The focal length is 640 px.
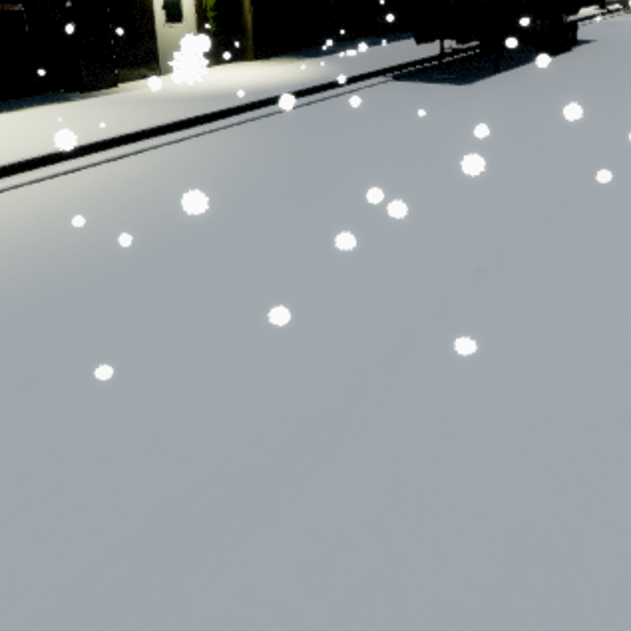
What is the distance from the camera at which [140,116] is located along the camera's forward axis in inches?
454

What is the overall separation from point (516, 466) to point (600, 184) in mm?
5669

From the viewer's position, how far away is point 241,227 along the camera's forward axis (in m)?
7.08

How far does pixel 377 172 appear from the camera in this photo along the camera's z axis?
29.1 feet

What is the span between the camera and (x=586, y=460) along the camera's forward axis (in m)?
3.84

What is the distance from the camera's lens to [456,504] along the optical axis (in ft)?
11.6

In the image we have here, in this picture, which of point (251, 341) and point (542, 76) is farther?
point (542, 76)

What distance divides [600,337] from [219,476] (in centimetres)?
304

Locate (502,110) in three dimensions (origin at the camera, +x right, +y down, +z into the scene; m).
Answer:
(3.62, -4.05, 12.36)

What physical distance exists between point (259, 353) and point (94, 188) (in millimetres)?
4981

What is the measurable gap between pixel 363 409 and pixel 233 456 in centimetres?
91

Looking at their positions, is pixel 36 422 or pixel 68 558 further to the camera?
pixel 36 422

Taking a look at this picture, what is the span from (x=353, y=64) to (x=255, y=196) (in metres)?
10.7

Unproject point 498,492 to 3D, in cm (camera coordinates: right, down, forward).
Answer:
(95, 91, 362)

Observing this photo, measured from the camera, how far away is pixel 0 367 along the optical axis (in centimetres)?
464

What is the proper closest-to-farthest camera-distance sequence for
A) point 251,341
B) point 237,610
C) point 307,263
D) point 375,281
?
1. point 237,610
2. point 251,341
3. point 375,281
4. point 307,263

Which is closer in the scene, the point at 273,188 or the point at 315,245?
the point at 315,245

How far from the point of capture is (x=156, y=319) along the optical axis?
5.24 meters

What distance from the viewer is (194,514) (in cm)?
346

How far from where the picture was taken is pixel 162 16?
621 inches

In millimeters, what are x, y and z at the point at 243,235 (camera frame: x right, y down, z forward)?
(-797, -891, 6845)

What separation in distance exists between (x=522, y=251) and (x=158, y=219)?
13.2 feet

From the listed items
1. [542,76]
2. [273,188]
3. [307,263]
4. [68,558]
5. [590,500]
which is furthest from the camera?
[542,76]
